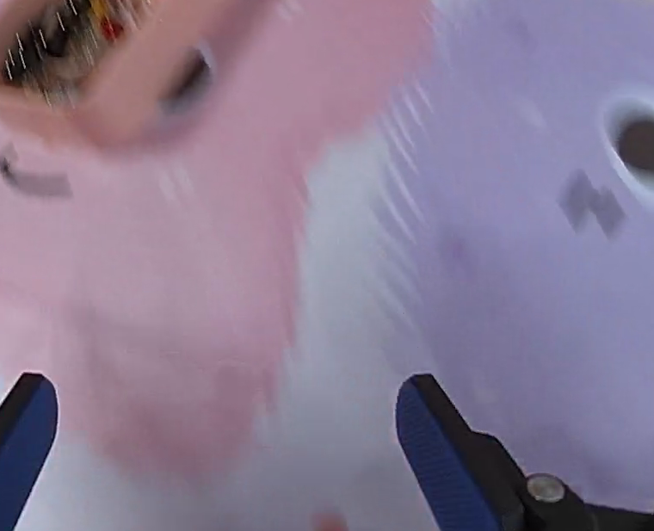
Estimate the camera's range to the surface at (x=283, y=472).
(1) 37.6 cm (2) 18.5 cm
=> 2
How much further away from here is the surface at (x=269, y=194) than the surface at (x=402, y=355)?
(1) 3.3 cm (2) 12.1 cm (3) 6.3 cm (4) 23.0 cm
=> 1
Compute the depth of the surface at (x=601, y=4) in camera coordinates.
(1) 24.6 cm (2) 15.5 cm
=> 1
